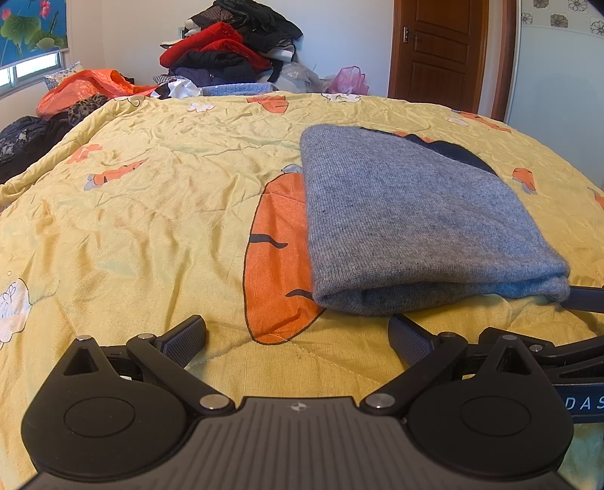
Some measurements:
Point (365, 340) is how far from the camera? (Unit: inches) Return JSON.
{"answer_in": 5.5}
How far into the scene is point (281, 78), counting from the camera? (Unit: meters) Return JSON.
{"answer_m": 1.606}
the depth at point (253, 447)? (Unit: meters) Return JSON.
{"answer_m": 0.045}
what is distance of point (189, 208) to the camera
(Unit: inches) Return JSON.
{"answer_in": 9.3}
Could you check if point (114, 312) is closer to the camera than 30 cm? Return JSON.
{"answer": true}
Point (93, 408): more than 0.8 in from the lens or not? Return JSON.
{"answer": true}
